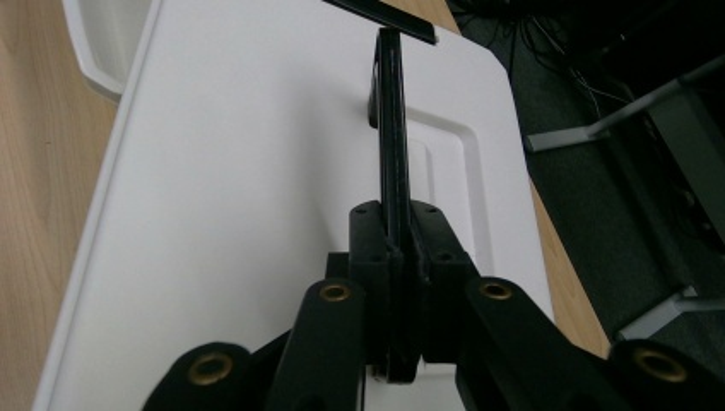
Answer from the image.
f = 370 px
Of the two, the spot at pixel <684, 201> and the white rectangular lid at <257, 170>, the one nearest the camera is the white rectangular lid at <257, 170>.
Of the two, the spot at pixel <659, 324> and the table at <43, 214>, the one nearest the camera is the table at <43, 214>.
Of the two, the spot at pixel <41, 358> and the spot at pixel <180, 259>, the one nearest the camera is the spot at pixel <180, 259>.
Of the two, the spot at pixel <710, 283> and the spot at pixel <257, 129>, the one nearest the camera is the spot at pixel <257, 129>.
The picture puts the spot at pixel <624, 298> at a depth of 133.2cm.
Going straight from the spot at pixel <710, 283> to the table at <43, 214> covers 215.1cm.
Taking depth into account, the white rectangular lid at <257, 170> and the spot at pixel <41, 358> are 21.6cm apart.
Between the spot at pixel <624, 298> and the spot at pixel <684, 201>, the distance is 64.9cm.
